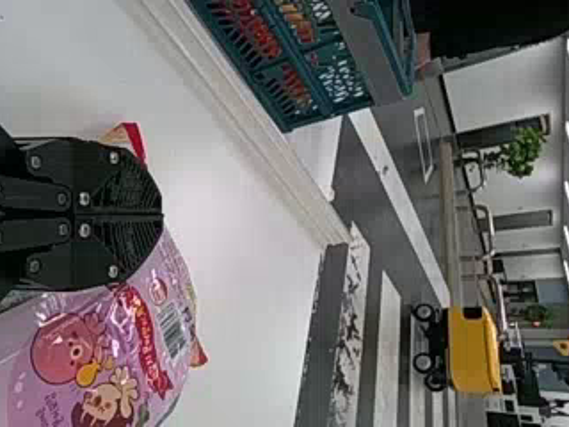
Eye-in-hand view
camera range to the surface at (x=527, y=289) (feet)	41.8
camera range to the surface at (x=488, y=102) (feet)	27.6
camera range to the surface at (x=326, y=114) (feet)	1.5
